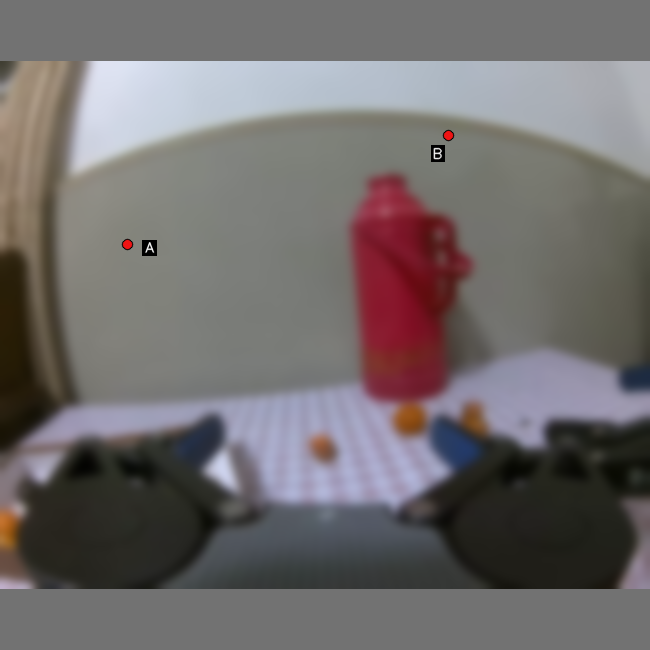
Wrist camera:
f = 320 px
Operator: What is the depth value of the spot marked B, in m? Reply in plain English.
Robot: The spot marked B has a depth from the camera of 0.589 m.
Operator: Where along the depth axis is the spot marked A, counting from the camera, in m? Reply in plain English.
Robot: The spot marked A sits 0.576 m from the camera.
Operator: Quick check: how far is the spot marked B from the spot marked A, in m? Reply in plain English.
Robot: The direct distance between the spot marked B and the spot marked A works out to 0.751 m.
